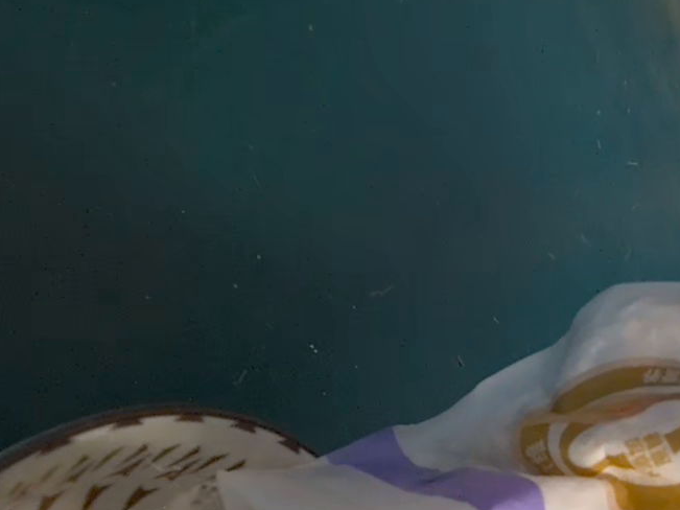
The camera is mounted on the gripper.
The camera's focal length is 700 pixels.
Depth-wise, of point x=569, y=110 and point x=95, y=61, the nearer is point x=95, y=61.
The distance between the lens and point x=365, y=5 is 24.2cm.
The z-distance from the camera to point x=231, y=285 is 19.5cm.
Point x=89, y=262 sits 17.1cm from the camera.
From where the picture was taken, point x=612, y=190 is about 36.8cm away.
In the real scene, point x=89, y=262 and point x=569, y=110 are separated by 24.0cm, point to point.
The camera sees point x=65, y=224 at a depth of 16.9cm.
